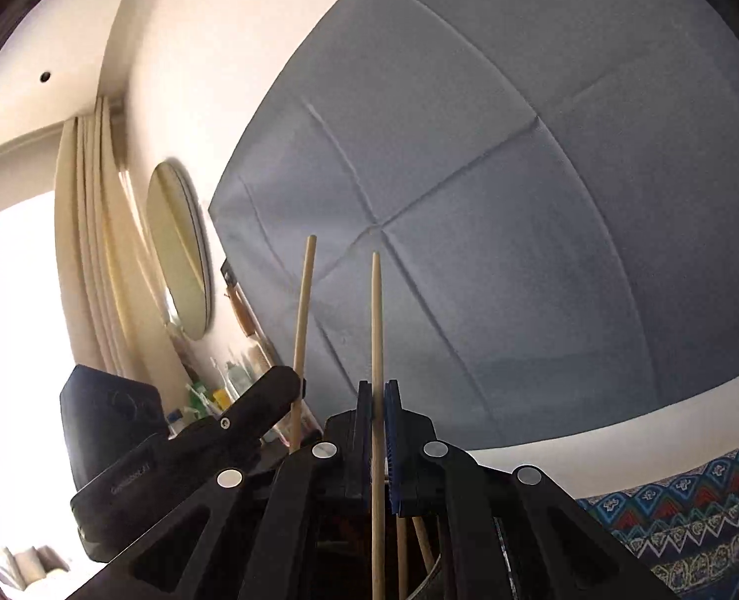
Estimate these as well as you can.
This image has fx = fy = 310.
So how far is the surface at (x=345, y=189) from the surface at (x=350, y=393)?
0.313 meters
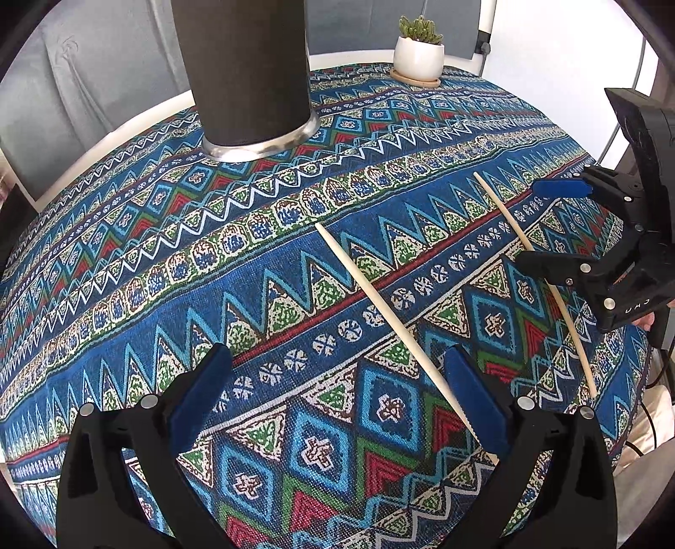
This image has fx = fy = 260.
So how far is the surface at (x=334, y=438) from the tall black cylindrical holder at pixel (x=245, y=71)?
0.233 meters
